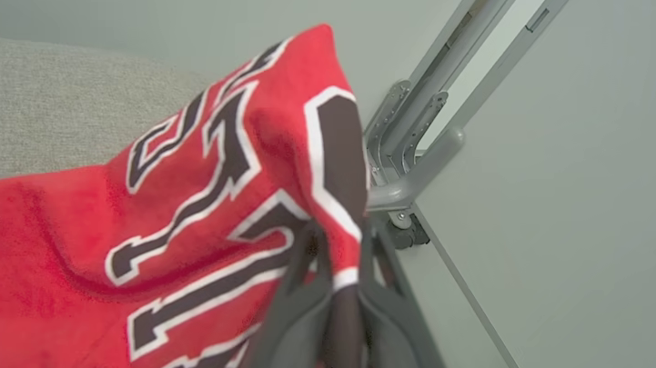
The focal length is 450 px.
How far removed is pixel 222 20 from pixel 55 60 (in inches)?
12.74

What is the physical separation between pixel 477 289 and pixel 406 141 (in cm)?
30.6

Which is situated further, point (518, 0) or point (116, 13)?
point (518, 0)

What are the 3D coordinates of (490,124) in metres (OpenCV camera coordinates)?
(0.246, -0.090, 0.664)

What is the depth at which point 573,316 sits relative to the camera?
536 millimetres

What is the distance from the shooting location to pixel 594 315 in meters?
0.515

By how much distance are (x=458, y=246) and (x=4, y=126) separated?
613 millimetres

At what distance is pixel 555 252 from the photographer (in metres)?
0.564

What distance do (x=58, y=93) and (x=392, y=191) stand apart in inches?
22.13

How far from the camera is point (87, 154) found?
25.0cm

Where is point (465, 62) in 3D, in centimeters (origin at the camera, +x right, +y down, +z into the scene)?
(23.7, -21.1, 76.5)

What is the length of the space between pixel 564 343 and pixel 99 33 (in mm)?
697

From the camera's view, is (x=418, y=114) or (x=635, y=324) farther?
(x=418, y=114)

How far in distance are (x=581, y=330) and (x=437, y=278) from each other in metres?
0.232

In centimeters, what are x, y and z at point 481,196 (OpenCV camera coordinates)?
(23.6, 1.9, 67.1)

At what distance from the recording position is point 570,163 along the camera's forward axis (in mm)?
555

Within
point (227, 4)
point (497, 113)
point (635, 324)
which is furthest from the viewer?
point (497, 113)

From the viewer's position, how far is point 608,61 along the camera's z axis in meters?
0.522

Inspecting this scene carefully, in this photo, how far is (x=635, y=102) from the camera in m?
0.492

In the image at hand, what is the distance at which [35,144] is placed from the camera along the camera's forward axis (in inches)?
9.48

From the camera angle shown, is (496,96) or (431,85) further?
(431,85)

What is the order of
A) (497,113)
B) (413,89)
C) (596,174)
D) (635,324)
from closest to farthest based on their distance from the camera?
(635,324), (596,174), (497,113), (413,89)

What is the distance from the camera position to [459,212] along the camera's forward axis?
704 mm
